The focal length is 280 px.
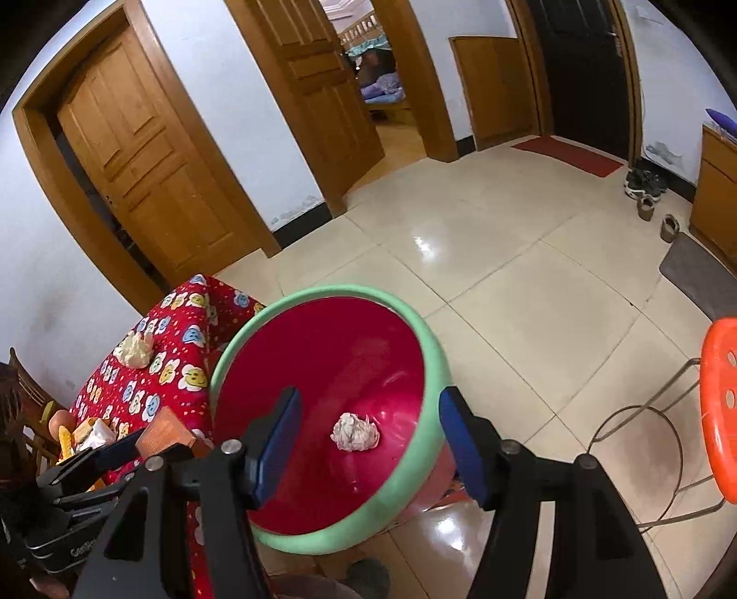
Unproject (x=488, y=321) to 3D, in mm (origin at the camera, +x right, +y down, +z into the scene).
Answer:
(363, 5, 813)

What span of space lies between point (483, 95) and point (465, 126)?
0.980 feet

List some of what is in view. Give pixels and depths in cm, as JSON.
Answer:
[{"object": "box", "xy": [164, 436], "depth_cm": 14.9}, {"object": "bin", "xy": [433, 369], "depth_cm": 17.5}, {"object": "paper ball", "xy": [134, 350], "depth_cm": 27.0}, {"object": "white paper wad", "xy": [355, 431], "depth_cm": 40.0}]

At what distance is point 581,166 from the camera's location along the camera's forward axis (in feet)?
3.942

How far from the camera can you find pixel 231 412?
10.68 inches

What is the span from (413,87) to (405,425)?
1.994m

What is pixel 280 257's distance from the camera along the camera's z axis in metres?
1.513

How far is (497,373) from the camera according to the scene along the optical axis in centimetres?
69.9

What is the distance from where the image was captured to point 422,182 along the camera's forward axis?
1553mm

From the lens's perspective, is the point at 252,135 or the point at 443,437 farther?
the point at 252,135

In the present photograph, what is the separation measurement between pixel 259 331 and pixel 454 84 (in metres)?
1.936

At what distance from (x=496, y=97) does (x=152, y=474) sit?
2.329 meters

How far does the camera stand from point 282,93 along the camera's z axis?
101.1 centimetres

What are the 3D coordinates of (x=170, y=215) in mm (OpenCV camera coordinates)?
(-1236, -652, 1350)

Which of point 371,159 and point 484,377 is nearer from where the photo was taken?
point 484,377

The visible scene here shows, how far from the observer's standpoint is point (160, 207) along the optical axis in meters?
1.293

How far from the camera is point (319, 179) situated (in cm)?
140.6

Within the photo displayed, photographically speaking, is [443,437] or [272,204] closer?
[443,437]
